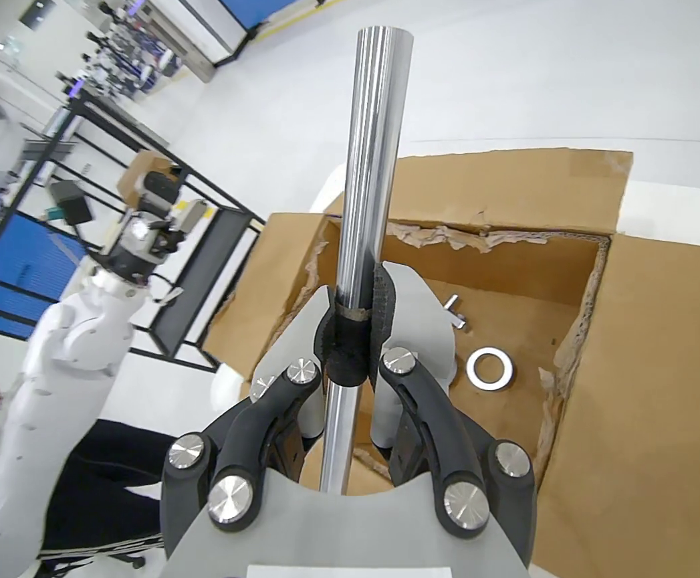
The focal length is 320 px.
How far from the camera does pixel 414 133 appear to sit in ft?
5.161

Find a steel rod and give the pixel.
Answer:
[378,140]

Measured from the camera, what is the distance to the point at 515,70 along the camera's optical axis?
4.407 ft

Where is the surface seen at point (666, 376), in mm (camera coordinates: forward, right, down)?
(183, 197, 56)

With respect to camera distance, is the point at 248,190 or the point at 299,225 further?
the point at 248,190

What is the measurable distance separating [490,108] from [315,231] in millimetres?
1344

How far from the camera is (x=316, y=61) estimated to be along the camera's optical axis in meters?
2.512

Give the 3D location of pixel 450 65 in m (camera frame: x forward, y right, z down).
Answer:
(1.600, 0.517, -1.173)

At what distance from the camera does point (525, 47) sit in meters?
1.353

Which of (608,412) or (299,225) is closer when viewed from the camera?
(608,412)

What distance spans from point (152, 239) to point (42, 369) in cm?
21.9

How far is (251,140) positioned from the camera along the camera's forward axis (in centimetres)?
257.3

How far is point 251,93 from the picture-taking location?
298.5 centimetres

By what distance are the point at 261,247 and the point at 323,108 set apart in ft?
6.719

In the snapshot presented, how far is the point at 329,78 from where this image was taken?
2.273m

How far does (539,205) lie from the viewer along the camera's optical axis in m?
0.266

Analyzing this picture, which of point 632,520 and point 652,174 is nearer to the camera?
point 632,520

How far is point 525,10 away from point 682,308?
1.978 metres

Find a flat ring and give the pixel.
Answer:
(491,367)
